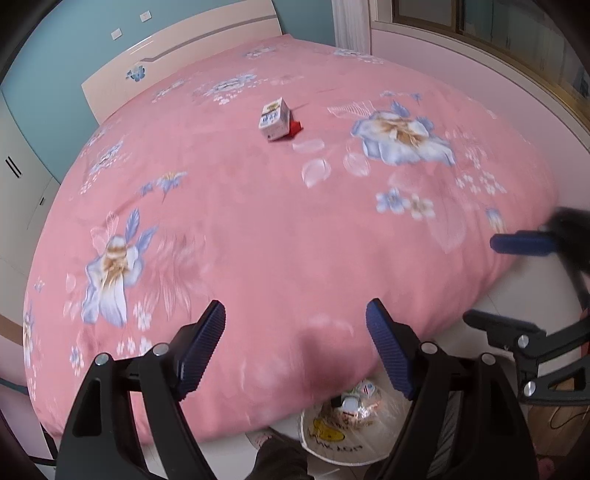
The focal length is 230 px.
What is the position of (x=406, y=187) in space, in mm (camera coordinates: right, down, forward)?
(149, -79, 278)

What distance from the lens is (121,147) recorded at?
2.079 feet

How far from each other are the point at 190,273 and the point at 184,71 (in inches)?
69.63

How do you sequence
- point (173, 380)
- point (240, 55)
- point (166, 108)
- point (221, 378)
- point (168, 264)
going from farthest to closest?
point (240, 55), point (166, 108), point (168, 264), point (221, 378), point (173, 380)

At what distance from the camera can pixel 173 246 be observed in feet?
0.998

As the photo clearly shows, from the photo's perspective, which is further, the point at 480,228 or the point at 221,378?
the point at 480,228

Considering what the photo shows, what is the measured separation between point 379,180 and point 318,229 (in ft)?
0.393

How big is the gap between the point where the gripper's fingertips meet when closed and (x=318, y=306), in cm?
8.6

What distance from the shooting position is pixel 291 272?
23.9cm

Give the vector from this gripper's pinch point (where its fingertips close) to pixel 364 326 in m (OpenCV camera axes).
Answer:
(0.064, 0.042, 0.068)

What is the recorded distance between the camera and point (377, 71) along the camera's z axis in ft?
1.888

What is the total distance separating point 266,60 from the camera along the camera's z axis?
33.61 inches

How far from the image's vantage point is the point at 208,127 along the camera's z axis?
502mm

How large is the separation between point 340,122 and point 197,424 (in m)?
0.542

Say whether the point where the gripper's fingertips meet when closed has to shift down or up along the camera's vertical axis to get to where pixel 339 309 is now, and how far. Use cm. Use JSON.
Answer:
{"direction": "down", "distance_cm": 2.6}

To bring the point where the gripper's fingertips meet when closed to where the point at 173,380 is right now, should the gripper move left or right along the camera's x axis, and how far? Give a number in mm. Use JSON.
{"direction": "left", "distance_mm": 44}

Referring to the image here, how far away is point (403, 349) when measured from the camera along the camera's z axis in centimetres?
7.4

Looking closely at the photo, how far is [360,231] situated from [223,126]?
1.462ft

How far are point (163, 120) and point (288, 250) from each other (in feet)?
2.570

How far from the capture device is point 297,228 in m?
0.280

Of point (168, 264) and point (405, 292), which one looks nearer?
point (405, 292)

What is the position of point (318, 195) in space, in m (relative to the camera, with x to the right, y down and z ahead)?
(0.029, -0.069, 0.311)

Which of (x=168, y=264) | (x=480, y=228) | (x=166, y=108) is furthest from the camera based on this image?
(x=166, y=108)

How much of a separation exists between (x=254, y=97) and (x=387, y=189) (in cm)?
51.2

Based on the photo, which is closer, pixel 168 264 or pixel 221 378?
pixel 221 378

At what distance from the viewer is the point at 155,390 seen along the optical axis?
0.166 feet

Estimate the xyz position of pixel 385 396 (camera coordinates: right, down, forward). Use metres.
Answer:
(0.261, 0.446, 0.523)
